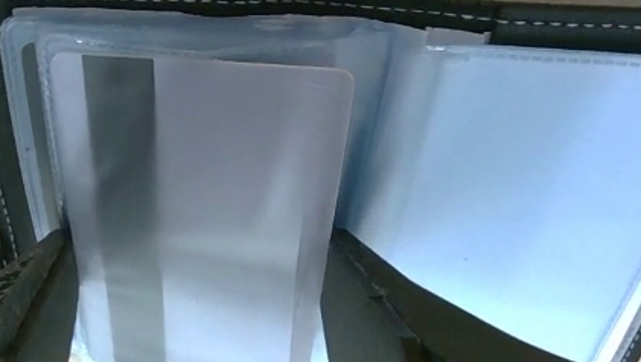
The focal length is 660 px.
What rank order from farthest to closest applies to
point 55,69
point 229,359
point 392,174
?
1. point 229,359
2. point 392,174
3. point 55,69

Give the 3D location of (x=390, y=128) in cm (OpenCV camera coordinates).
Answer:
(1.3, -1.0, 12.7)

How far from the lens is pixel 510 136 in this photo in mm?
131

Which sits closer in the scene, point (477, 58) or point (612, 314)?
point (477, 58)

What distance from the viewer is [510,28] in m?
0.12

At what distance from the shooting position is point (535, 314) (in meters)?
0.16

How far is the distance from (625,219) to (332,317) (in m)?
0.06

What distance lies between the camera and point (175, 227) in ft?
0.43

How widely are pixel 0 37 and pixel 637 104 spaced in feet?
0.39

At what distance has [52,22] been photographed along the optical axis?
4.44 inches

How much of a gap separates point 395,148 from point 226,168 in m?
0.03

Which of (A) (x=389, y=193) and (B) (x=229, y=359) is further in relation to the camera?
(B) (x=229, y=359)

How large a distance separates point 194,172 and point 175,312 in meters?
0.04

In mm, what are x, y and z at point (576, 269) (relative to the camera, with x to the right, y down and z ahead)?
(54, 19, 151)

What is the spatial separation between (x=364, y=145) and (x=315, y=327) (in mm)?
46

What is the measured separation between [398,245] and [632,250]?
0.05 meters

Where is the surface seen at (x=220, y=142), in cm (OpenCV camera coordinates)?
(-1.9, -0.7, 12.1)

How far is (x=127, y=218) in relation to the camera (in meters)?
0.13

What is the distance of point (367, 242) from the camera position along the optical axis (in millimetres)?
141

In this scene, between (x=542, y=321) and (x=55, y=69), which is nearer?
(x=55, y=69)

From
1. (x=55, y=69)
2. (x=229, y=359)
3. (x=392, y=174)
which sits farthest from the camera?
(x=229, y=359)

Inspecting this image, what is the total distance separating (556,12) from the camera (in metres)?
0.12

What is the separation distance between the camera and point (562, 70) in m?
0.12
